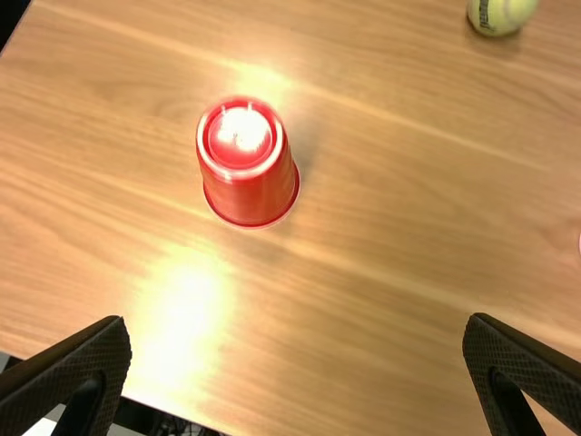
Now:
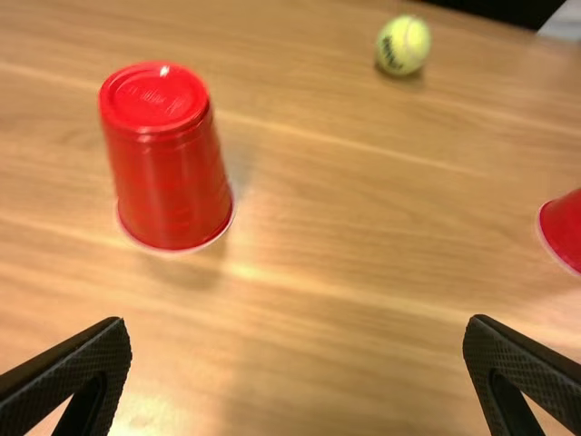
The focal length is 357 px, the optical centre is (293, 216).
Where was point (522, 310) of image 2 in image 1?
[532, 308]
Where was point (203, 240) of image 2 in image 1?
[271, 219]
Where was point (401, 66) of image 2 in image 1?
[494, 29]
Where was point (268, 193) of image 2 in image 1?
[328, 177]
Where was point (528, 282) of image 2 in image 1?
[548, 285]
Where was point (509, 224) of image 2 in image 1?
[552, 226]
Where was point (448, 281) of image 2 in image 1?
[472, 275]
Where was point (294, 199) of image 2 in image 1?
[351, 184]
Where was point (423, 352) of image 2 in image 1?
[433, 331]
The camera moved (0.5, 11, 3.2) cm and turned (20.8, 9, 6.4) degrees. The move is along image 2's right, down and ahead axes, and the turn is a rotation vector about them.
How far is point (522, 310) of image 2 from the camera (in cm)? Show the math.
Match in image 1: (532, 308)
Lens distortion: small
Corrected for the turn = (532, 308) rotated by (-20.8, -9, -6.4) degrees = (503, 422)
Parallax in y = 422 − 310 = 112 px
Pixels from centre = 422 − 216 = 206 px
Depth = (focal length × move down − pixels from centre × move ahead) / parallax = (357 × 11 − 206 × 3.2) / 112 = (3927 − 659.2) / 112 = 3267.8 / 112 = 29.2 cm
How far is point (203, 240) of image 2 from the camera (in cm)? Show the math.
Match in image 1: (271, 219)
Lens distortion: small
Corrected for the turn = (271, 219) rotated by (-20.8, -9, -6.4) degrees = (218, 363)
Parallax in y = 363 − 240 = 123 px
Pixels from centre = 363 − 216 = 147 px
Depth = (focal length × move down − pixels from centre × move ahead) / parallax = (357 × 11 − 147 × 3.2) / 123 = (3927 − 470.4) / 123 = 3456.6 / 123 = 28.1 cm
